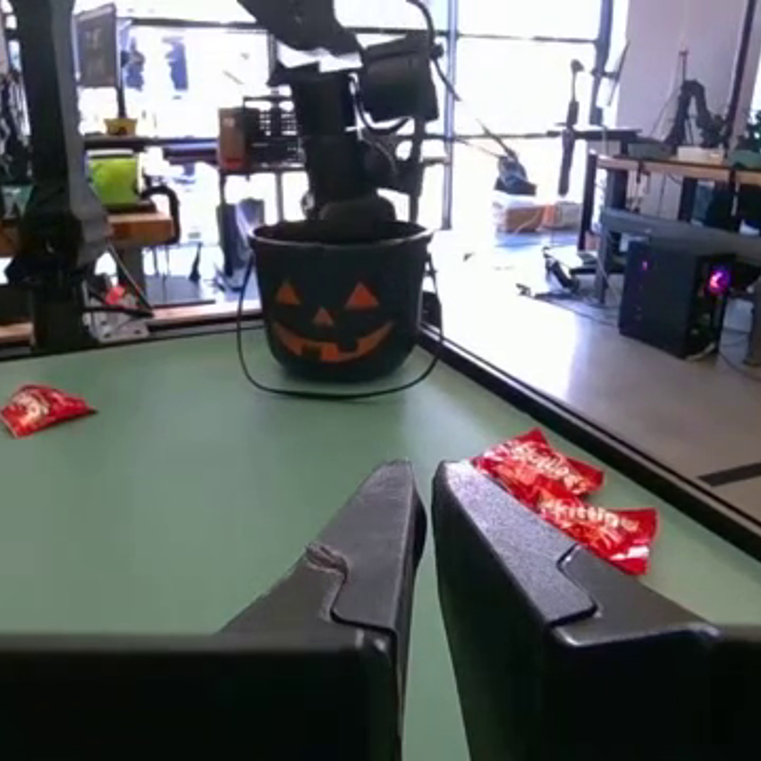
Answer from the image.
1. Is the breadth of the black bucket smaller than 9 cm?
no
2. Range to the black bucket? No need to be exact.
55 cm
